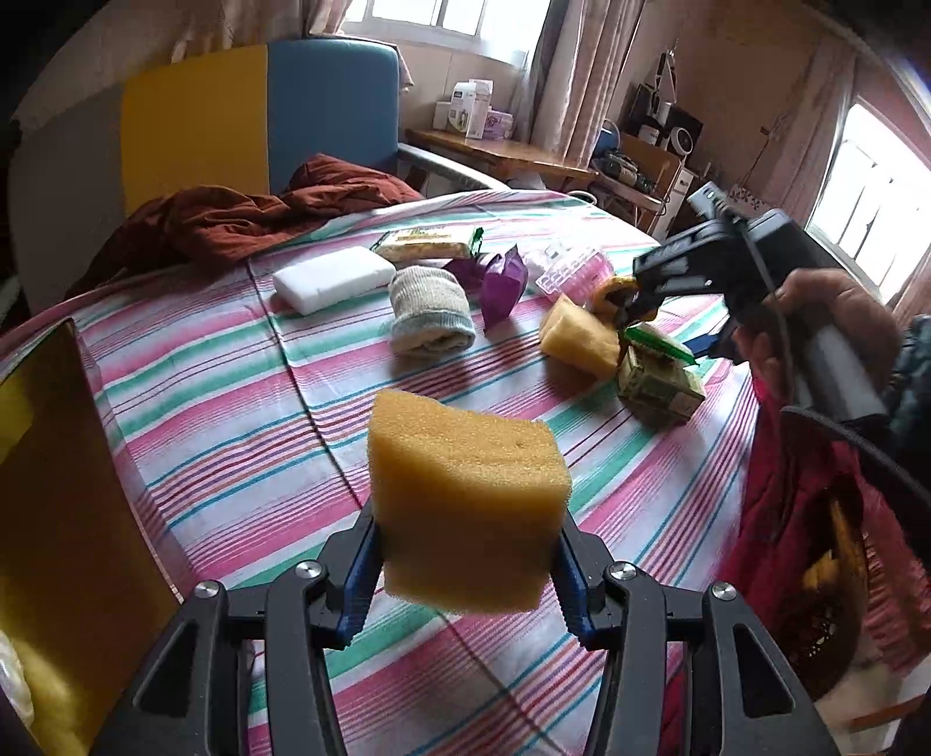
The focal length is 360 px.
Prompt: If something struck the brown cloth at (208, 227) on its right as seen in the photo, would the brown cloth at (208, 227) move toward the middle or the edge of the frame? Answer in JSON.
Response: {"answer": "the edge"}

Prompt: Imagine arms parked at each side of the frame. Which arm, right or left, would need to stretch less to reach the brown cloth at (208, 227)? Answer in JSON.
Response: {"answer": "left"}

